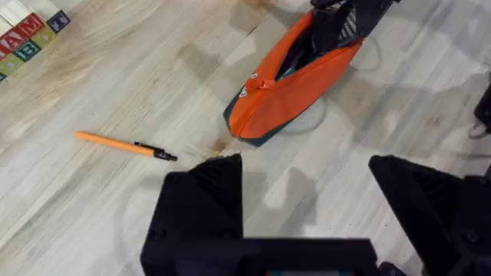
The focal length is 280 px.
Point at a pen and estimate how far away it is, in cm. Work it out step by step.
Location: (136, 148)
Endpoints: (74, 132), (177, 157)
Span in pixels = √((177 - 74)² + (157 - 132)²) = 106 px
Real span ≈ 14.6 cm
Depth = focal length × real span / span in pixels = 280 × 14.6 / 106 = 38.6 cm
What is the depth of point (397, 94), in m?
0.470
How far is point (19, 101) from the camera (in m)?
0.394
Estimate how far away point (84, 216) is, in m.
0.375
